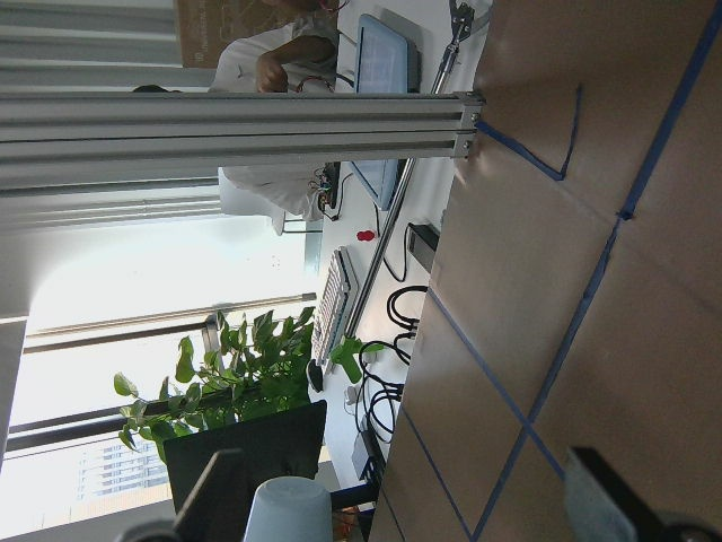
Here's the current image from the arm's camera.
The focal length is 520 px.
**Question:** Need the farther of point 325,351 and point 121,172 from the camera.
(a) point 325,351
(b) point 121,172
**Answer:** a

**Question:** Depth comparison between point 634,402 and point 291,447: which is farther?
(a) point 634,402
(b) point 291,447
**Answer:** b

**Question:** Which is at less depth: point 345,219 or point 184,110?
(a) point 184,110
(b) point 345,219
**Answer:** a

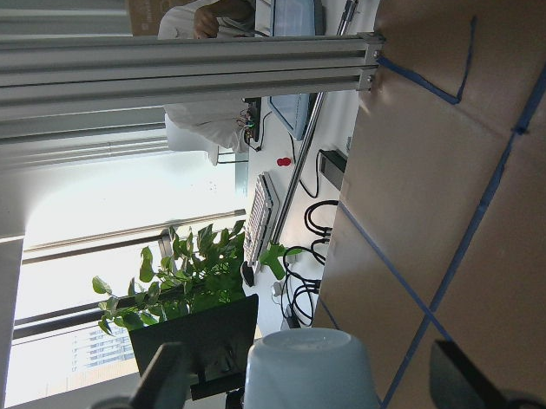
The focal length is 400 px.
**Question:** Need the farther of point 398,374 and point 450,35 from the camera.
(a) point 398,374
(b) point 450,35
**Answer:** a

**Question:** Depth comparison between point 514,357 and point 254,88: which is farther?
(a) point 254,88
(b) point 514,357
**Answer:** a

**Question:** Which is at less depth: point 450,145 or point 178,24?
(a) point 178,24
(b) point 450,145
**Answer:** b

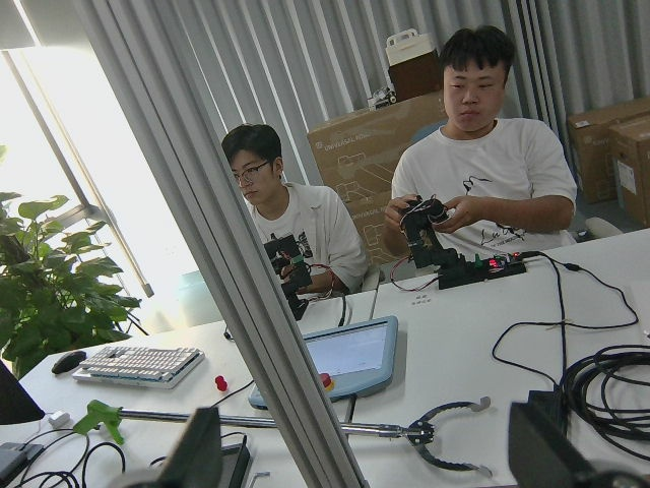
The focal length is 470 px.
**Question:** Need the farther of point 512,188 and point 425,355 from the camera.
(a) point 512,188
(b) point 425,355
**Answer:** a

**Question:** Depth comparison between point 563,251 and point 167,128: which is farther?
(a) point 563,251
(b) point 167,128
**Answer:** a

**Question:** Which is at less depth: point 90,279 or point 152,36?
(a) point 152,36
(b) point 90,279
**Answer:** a

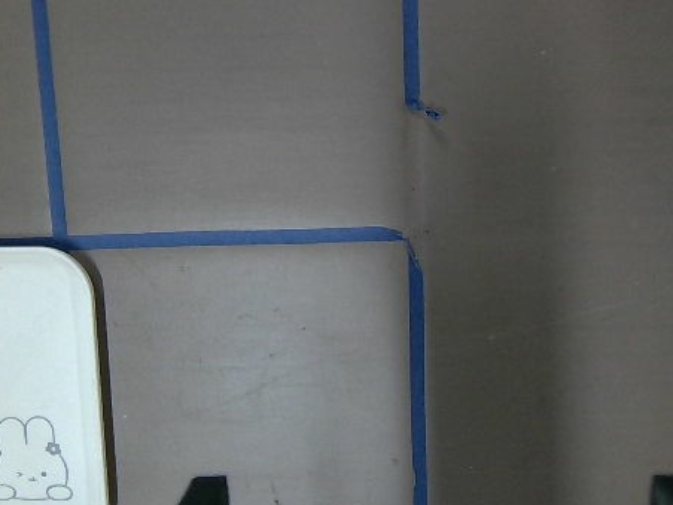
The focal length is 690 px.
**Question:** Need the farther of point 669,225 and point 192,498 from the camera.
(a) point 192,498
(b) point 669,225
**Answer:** b

